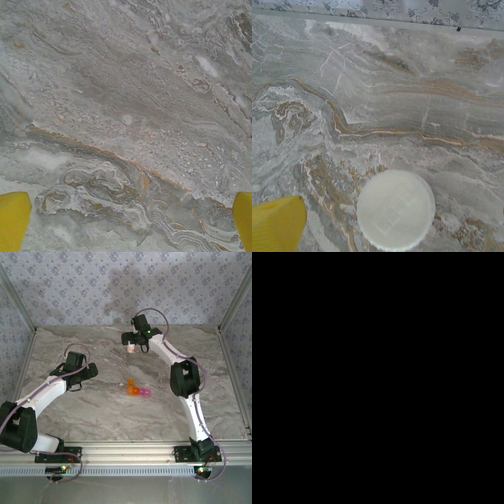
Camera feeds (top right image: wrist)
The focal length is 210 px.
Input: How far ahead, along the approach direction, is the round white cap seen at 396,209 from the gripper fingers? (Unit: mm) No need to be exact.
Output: Approx. 8 mm.
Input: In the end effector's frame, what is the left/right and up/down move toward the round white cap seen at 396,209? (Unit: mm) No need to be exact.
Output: Left 5 mm / down 12 mm.
